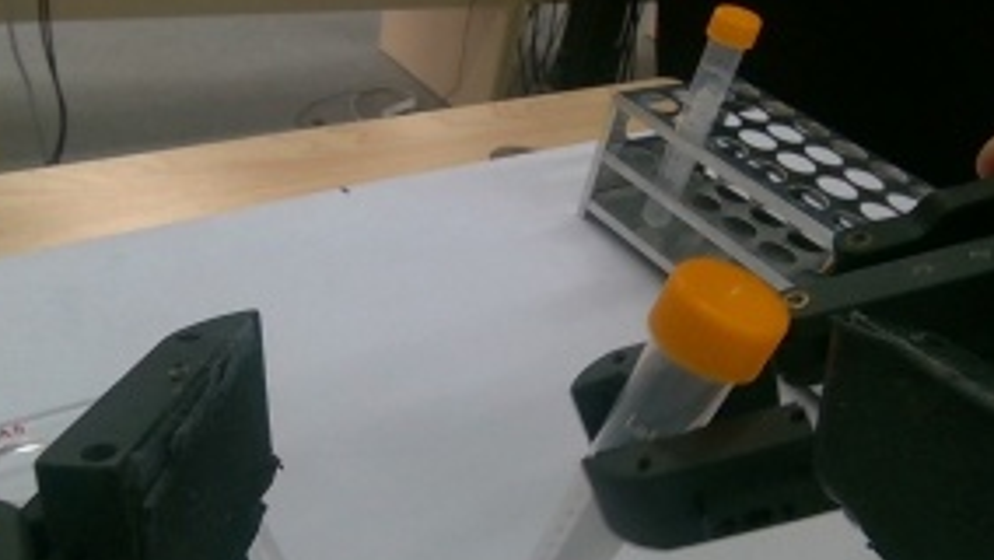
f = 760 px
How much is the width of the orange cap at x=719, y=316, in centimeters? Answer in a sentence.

Edge to edge, the orange cap at x=719, y=316 spans 2.0 cm.

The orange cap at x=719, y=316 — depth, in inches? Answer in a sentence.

The distance from the camera to the orange cap at x=719, y=316 is 4.7 in.

